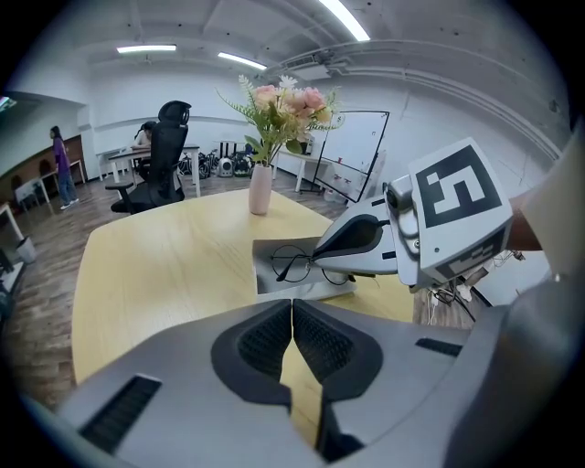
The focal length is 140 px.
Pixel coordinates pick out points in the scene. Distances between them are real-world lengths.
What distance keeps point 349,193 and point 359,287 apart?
318.1cm

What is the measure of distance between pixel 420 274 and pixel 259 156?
321 millimetres

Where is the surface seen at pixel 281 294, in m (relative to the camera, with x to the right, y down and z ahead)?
(-0.016, 0.085, 0.177)

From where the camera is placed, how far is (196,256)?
0.712ft

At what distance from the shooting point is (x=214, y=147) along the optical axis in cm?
370.4

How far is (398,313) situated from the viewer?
0.194 meters

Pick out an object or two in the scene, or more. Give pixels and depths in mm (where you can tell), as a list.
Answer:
- case [270,283]: 207 mm
- glasses [295,264]

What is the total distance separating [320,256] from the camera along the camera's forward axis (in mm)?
179

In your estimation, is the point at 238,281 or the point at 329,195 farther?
the point at 329,195

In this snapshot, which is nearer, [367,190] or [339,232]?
[339,232]

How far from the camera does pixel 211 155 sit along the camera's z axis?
317.2 centimetres

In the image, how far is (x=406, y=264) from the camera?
0.327 ft

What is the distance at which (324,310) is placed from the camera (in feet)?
0.275

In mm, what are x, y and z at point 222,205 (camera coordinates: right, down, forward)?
(-206, -79, 381)

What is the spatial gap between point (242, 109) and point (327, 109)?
6.10 inches

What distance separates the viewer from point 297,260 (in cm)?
24.7

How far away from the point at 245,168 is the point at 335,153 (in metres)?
2.214
